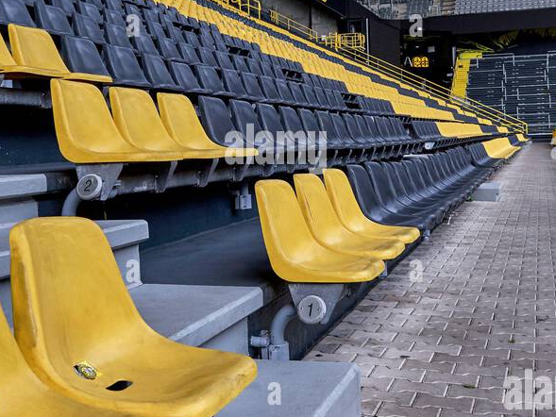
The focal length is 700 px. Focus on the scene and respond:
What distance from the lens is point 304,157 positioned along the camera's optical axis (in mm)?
3896

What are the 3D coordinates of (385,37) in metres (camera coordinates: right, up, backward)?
(3.82, 6.10, -24.81)

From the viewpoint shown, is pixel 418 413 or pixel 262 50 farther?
pixel 262 50

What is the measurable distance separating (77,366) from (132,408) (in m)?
0.21

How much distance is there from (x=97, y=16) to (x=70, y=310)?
515 centimetres

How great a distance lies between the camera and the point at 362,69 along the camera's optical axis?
16.4m

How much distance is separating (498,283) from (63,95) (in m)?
2.45

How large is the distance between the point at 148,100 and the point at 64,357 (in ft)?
6.77

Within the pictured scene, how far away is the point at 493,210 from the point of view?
689 centimetres

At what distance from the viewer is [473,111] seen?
2135cm

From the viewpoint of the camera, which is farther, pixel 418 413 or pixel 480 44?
pixel 480 44

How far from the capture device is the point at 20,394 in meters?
1.15

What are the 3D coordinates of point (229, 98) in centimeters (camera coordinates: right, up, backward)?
(-30, 68, -432)

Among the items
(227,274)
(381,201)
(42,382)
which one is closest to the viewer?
(42,382)

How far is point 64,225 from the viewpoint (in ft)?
4.68

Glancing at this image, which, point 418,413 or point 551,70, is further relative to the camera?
point 551,70

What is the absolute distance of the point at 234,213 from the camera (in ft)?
12.7

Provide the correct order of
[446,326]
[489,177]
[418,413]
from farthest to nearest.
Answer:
[489,177] > [446,326] > [418,413]

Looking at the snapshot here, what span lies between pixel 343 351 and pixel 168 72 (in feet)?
8.62

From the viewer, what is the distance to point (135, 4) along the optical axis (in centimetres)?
799

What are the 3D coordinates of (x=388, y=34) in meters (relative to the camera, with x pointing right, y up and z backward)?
(3.92, 6.20, -24.81)

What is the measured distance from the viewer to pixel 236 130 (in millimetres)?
3922

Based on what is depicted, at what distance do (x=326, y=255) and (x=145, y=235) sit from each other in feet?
2.25
